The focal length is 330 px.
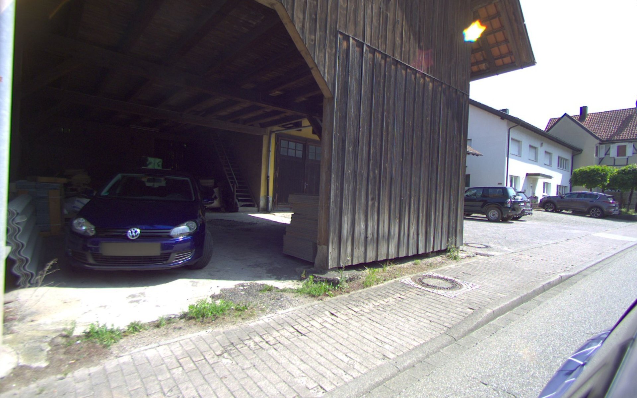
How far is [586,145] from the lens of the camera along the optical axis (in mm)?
35801

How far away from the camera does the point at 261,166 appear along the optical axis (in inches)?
571

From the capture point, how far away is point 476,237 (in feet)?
34.7

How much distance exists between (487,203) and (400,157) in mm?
13998

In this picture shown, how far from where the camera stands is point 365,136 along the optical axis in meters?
5.38

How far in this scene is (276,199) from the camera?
1499 centimetres

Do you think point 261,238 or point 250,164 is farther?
point 250,164

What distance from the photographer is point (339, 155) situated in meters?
5.01

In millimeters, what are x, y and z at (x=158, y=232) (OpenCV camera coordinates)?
(-1986, 449, 4185)

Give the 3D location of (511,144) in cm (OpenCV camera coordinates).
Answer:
(1542, -382, 2572)

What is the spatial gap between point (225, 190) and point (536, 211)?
67.7ft

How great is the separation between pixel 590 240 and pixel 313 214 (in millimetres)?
10721

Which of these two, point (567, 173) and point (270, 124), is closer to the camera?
point (270, 124)

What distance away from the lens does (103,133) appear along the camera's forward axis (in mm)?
15271

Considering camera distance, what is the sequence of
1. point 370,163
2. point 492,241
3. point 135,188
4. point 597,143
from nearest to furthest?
point 370,163 → point 135,188 → point 492,241 → point 597,143

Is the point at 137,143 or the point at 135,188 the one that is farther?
the point at 137,143

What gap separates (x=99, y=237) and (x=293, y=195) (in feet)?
9.97

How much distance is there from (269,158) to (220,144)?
2.78 m

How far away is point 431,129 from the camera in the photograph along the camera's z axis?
6.63 meters

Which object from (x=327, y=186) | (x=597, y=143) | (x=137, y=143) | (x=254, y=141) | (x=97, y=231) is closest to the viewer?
(x=97, y=231)

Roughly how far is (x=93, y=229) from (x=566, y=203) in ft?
91.7

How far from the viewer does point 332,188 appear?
4.97 m

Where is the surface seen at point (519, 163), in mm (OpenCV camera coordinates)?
(16626, -2469, 26695)
